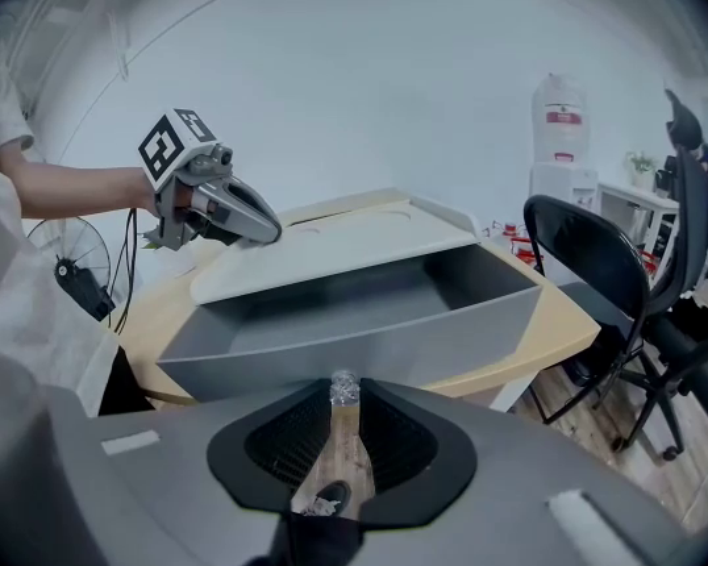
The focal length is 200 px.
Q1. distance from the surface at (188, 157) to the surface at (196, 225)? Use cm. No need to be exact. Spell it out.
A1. nine centimetres

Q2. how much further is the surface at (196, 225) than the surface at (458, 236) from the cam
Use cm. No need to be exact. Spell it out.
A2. seven centimetres

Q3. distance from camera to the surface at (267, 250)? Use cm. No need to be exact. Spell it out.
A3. twenty centimetres

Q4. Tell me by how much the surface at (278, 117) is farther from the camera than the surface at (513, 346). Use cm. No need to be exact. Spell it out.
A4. sixty-one centimetres

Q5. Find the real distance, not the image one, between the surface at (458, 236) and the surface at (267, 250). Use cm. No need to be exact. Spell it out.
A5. eighteen centimetres

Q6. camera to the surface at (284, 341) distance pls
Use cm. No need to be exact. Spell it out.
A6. sixteen centimetres

